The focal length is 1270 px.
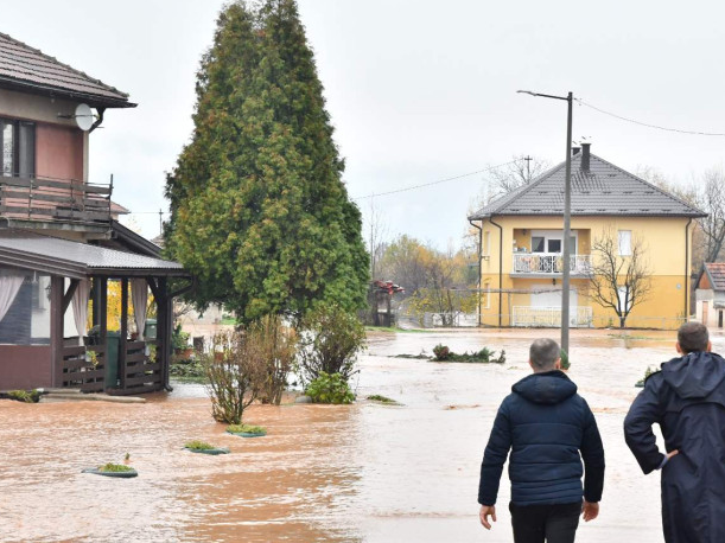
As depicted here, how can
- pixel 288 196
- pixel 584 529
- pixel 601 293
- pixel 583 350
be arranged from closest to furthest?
pixel 584 529, pixel 288 196, pixel 583 350, pixel 601 293

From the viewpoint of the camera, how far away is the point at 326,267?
28.2m

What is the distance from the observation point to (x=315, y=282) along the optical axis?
92.5 ft

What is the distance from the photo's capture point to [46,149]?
30.8 metres

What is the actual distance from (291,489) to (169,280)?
52.1 ft

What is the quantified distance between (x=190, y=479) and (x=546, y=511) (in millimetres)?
7507

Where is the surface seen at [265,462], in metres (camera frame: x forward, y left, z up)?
(15.45, 1.17, -2.32)

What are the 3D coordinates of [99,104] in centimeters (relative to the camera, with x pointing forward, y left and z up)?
(3172, 651, 412)

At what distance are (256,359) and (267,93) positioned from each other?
8664 millimetres

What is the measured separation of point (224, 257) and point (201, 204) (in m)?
1.34

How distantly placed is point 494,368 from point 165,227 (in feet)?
32.8

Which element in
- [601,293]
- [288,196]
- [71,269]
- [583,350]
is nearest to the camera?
[71,269]

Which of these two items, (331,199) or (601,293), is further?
(601,293)

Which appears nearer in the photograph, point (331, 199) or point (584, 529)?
point (584, 529)

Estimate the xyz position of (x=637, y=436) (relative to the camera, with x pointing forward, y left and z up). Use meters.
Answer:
(6.99, -1.52, -0.91)

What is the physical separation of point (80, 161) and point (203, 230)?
4997 millimetres

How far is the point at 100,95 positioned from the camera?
31.2 m

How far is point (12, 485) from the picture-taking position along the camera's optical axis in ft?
44.7

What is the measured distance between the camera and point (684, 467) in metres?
6.87

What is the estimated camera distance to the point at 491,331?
6068cm

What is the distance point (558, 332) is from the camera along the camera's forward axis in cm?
5901

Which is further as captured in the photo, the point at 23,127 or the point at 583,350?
the point at 583,350

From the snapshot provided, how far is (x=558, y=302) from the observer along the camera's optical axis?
226 feet
